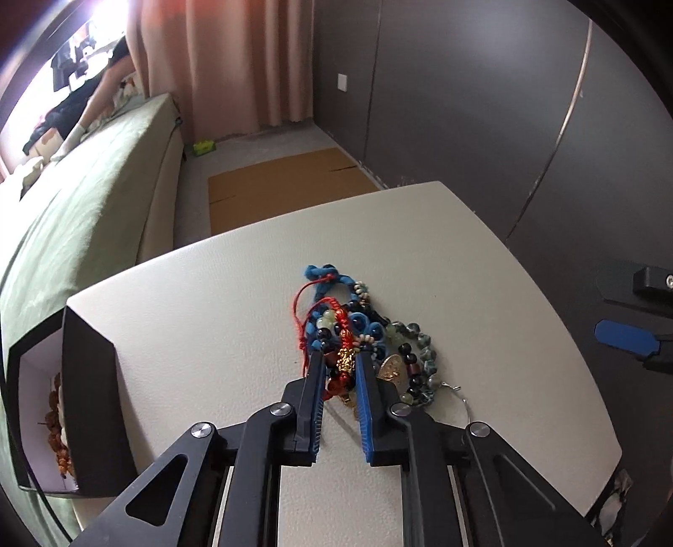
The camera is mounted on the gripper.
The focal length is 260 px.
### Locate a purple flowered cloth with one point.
purple flowered cloth not found

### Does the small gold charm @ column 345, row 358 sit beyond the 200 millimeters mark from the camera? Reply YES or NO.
NO

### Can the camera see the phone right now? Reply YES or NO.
NO

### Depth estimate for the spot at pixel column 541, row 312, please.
171 millimeters

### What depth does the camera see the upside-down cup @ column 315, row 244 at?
upside-down cup not found

